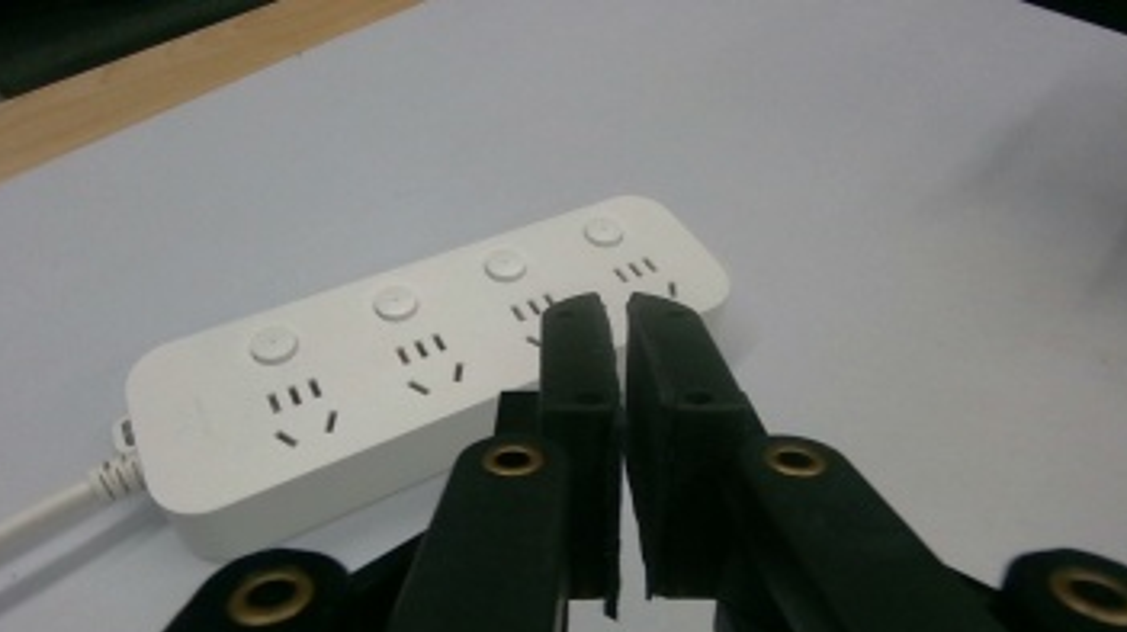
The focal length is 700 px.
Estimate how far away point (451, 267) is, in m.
0.257
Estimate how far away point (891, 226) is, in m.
0.334
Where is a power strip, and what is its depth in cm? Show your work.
Location: (313, 405)
Endpoints: (145, 468), (724, 276)
Size in pixels = √((724 - 145)² + (468 - 276)²) = 610 px
Real size ≈ 20.2 cm
Distance from the camera = focal length × real size / size in pixels = 700 × 20.2 / 610 = 23.2 cm
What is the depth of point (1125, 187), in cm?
36.3
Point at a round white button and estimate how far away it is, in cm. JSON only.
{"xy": [274, 344], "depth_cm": 22.8}
